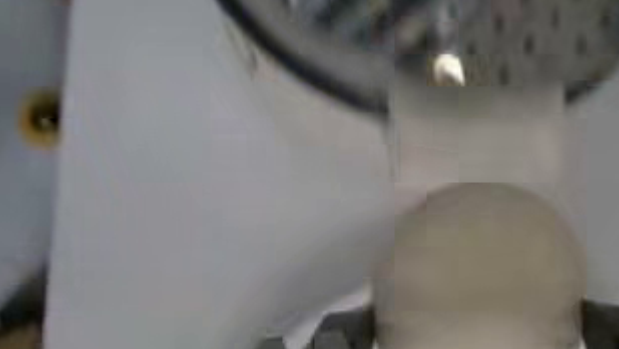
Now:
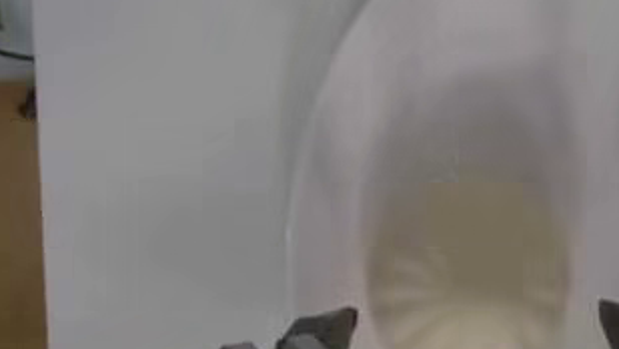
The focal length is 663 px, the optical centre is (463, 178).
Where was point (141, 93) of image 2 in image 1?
out of view
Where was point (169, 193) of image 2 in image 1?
out of view
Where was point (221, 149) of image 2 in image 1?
out of view
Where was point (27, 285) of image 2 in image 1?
out of view
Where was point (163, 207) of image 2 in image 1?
out of view
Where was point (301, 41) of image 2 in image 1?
out of view
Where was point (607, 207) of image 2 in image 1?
out of view
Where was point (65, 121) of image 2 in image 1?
out of view
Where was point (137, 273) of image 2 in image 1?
out of view
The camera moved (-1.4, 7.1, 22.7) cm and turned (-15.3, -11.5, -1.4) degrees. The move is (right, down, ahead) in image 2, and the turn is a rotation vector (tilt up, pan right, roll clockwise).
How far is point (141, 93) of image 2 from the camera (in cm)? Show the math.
In image 1: out of view, so can't triangulate
Depth ≈ 26.6 cm
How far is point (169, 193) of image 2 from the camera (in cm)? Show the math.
In image 1: out of view, so can't triangulate
Depth ≈ 26.9 cm
